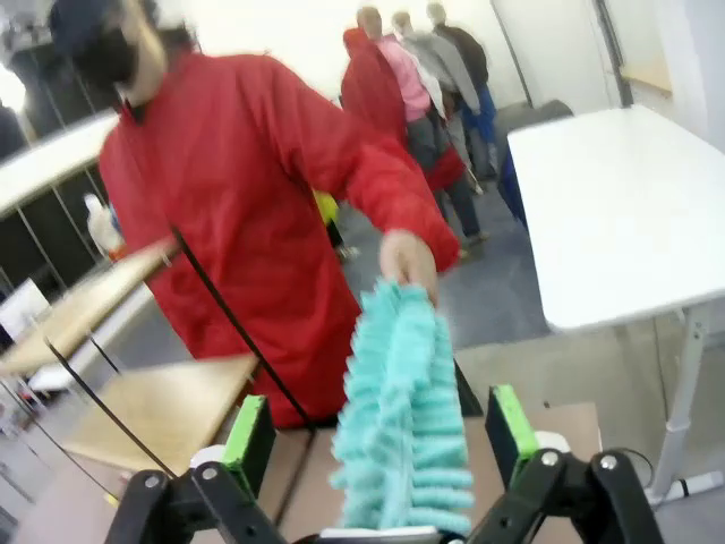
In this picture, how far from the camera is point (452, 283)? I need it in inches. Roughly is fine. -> The camera is 91 in from point (452, 283).
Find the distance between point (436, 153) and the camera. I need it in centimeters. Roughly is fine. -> 224 cm or so.
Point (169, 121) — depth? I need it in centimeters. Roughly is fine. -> Depth: 58 cm.
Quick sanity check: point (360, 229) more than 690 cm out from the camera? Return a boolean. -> False
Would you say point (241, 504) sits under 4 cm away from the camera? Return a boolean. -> False
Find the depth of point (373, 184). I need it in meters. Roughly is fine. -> It's roughly 0.56 m from the lens.
